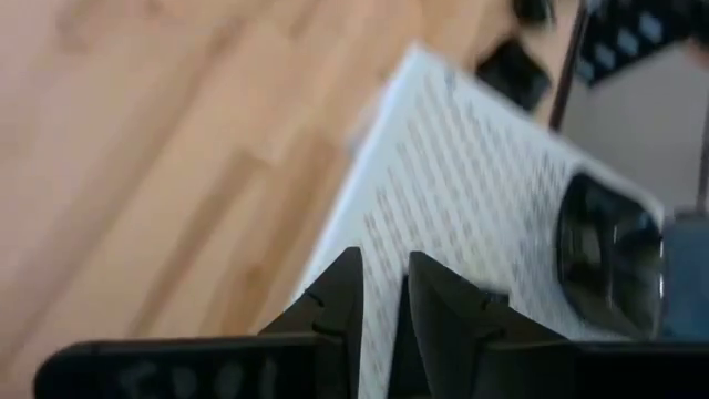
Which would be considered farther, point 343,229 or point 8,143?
point 8,143

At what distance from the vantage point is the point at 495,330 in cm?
6.1

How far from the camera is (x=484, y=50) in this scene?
451mm

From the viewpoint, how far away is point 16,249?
0.857 feet

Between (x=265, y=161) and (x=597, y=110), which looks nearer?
(x=265, y=161)

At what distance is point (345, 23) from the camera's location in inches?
15.40

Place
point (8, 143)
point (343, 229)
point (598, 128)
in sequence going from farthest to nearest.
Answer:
point (598, 128)
point (8, 143)
point (343, 229)

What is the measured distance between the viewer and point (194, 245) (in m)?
0.301

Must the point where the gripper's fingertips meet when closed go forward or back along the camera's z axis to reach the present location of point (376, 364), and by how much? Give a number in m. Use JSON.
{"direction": "forward", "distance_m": 0.068}

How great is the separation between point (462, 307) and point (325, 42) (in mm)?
366

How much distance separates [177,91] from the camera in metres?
0.320

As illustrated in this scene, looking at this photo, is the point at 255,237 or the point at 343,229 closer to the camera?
the point at 343,229

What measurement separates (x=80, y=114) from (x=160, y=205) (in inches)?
3.84

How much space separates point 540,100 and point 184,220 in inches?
16.80

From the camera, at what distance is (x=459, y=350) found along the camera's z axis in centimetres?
6.8

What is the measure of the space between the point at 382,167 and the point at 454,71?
0.087 meters

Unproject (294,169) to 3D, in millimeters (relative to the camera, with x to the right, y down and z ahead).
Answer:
(-60, -32, 342)

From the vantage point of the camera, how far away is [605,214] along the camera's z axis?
0.680ft

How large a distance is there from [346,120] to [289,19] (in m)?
0.121

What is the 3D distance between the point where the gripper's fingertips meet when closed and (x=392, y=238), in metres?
0.085

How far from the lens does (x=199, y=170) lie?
0.314m

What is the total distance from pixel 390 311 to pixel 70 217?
261 millimetres

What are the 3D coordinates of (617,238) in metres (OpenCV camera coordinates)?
(0.150, 0.021, 0.205)

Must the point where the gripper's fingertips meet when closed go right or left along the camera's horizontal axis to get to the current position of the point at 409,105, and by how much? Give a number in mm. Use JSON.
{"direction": "right", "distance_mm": 21}

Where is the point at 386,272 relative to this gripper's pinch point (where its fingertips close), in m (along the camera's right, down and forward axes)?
(0.005, 0.017, 0.079)

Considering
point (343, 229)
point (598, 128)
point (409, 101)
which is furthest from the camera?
point (598, 128)

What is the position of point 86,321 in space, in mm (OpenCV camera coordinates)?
(-204, 90, 267)
